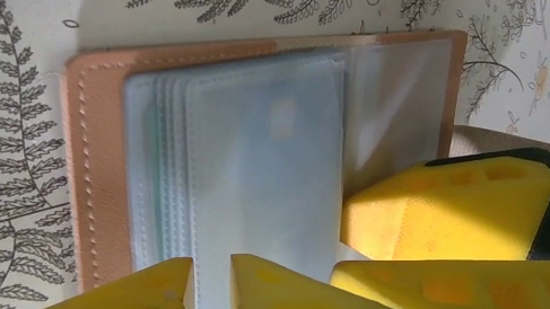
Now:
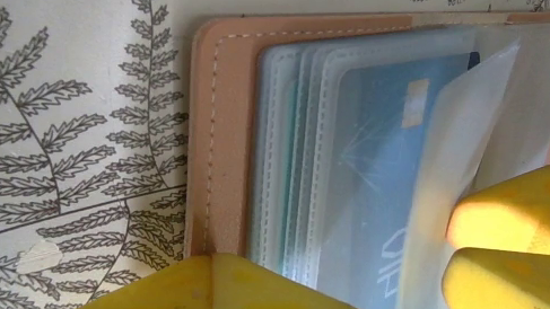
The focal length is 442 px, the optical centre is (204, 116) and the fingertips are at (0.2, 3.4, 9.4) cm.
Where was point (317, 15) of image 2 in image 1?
[180, 44]
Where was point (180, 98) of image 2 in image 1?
[53, 126]
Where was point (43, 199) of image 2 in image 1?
out of view
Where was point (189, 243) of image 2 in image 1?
[78, 255]
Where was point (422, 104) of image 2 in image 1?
[290, 119]
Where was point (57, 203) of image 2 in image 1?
out of view
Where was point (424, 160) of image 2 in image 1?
[299, 166]
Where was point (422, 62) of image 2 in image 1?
[286, 83]
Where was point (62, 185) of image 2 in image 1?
out of view
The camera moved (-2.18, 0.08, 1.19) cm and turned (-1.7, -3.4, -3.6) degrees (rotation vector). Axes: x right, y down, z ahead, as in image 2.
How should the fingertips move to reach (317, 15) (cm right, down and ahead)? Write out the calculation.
In image 1: (180, 44)
Lens distortion: small
Corrected for the turn = (180, 44) rotated by (1.7, 3.4, 3.6) degrees = (211, 30)
Disparity in x = 211 - 317 = -106 px
Pixels from centre = 211 - 204 = 7 px
Depth = (focal length * move right - pixels from centre * move ahead) / disparity = (442 * (-2.18) - 7 * 1.19) / (-106) = (-963.56 - 8.33) / (-106) = -971.89 / (-106) = 9.2 cm
Right of the camera = (x - centre x) * depth / focal length = (317 - 204) * 9.2 / 442 = 2.4 cm
Down from the camera = (y - centre y) * depth / focal length = (15 - 116) * 9.2 / 442 = -2.1 cm
Offset = (right, down, depth) - fingertips = (2.4, -2.1, 9.2) - (0.2, 3.4, 9.4) = (2.2, -5.5, -0.2) cm
Between the fingers? no
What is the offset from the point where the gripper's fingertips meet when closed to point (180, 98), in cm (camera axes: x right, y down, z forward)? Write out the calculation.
In image 1: (53, 126)
Lens distortion: small
Corrected for the turn = (53, 126) rotated by (1.7, 3.4, 3.6) degrees = (82, 104)
Disparity in x = 82 - 180 = -98 px
Pixels from centre = 82 - 204 = -122 px
Depth = (focal length * move right - pixels from centre * move ahead) / disparity = (442 * (-2.18) - (-122) * 1.19) / (-98) = (-963.56 - (-145.18)) / (-98) = -818.38 / (-98) = 8.4 cm
Right of the camera = (x - centre x) * depth / focal length = (180 - 204) * 8.4 / 442 = -0.5 cm
Down from the camera = (y - centre y) * depth / focal length = (98 - 116) * 8.4 / 442 = -0.3 cm
Offset = (right, down, depth) - fingertips = (-0.5, -0.3, 8.4) - (0.2, 3.4, 9.4) = (-0.7, -3.7, -1.0) cm
Between the fingers? no
